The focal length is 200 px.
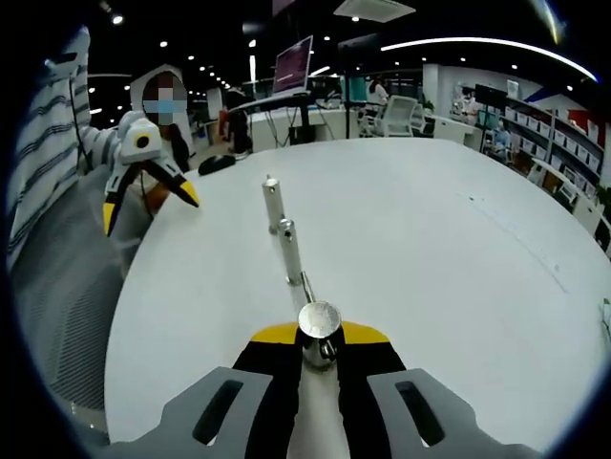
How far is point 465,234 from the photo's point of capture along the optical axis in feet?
0.729

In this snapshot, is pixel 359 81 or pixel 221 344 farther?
pixel 359 81

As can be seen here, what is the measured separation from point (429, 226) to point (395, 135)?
7.595 ft

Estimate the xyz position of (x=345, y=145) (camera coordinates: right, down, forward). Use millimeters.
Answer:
(94, -272, 577)

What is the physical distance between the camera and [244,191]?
0.355 metres

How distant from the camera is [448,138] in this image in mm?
2448

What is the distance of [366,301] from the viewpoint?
0.164 meters

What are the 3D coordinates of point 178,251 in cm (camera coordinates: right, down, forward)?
(-18.4, 2.2, 22.9)

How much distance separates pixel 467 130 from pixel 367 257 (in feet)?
12.096

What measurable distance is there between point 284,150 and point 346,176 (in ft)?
0.915

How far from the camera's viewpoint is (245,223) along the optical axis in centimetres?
27.0

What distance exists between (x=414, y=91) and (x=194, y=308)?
6.423 m

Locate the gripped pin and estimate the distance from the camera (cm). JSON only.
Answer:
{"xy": [320, 320], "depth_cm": 9.3}

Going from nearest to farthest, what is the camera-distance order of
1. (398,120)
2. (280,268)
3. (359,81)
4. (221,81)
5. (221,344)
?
(221,344), (280,268), (359,81), (398,120), (221,81)

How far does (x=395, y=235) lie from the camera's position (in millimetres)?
231

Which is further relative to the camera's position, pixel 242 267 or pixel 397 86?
pixel 397 86

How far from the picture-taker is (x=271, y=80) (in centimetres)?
420.6

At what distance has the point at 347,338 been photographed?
91 mm
